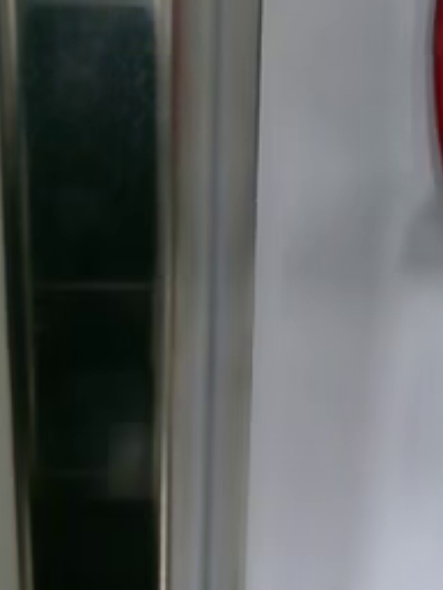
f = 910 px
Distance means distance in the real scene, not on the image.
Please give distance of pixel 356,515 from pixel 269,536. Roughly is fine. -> That's roughly 11 mm.
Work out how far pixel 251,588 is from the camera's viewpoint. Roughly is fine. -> Its depth is about 115 mm.
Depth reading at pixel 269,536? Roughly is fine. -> Depth: 113 mm.
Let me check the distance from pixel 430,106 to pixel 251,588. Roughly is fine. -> I'd say 62 mm.
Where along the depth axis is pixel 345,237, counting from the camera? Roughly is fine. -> Close to 107 mm.
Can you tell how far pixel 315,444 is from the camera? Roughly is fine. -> Roughly 111 mm.
